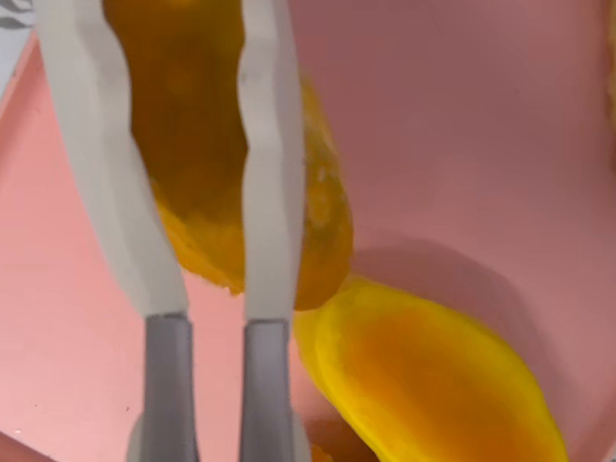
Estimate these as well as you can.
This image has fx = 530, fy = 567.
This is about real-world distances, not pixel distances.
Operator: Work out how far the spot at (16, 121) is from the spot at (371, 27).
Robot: About 13.5 centimetres.
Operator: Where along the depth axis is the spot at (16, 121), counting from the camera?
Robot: About 18.4 centimetres.
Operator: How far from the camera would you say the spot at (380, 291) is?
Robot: About 19.0 centimetres.
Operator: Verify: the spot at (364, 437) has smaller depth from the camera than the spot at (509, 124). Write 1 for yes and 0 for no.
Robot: 1
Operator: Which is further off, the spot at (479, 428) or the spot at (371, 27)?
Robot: The spot at (371, 27).
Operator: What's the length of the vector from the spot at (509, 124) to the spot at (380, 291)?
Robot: About 8.5 centimetres.
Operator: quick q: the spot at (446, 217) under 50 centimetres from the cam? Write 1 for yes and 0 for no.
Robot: 1
